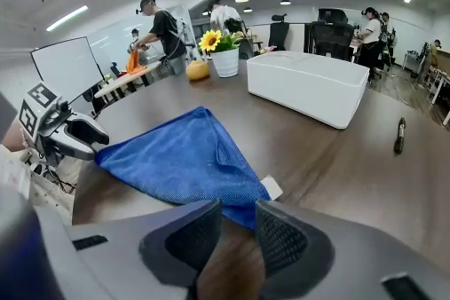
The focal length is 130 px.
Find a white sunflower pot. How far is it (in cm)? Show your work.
Pixel: (225, 60)
Edge pixels: (215, 66), (238, 61)
Span in pixels = sqrt((238 - 215)^2 + (66 - 61)^2) = 24 px
Actual span: about 8.5 cm
Depth = focal length * actual span / span in pixels = 130 * 8.5 / 24 = 46.0 cm
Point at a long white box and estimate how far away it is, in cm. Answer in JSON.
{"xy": [322, 88], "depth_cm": 19.7}
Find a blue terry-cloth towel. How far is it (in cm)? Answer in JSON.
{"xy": [185, 160], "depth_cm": 19.4}
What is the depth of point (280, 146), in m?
0.20
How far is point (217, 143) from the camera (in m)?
0.21
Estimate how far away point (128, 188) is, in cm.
16.8
